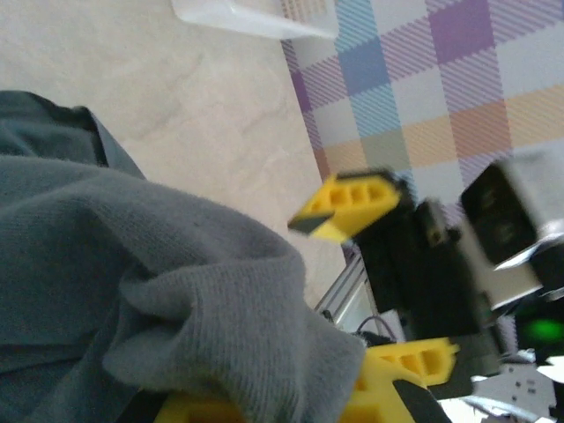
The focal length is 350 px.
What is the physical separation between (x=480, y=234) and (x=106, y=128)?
0.347 m

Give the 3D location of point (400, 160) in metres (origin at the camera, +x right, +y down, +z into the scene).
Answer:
(0.253, -0.106, 0.706)

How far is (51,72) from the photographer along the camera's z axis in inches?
12.54

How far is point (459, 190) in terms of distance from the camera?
67.0 centimetres

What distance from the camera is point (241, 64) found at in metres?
0.554

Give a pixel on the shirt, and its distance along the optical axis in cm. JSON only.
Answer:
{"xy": [176, 291], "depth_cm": 6.6}

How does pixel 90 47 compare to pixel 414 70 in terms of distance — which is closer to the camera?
pixel 90 47

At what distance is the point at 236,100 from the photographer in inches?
20.94

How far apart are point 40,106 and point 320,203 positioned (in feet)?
0.892

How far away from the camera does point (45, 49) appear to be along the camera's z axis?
0.317 metres

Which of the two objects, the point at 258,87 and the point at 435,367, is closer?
the point at 435,367

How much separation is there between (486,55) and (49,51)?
0.629 metres

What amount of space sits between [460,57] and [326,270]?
0.451 metres

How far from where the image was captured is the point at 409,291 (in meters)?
0.215

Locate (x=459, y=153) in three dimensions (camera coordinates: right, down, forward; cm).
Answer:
(34.4, -11.1, 64.7)

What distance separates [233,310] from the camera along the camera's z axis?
0.062 metres

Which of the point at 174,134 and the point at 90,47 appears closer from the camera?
the point at 90,47

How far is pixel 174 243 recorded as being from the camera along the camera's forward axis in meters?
0.076
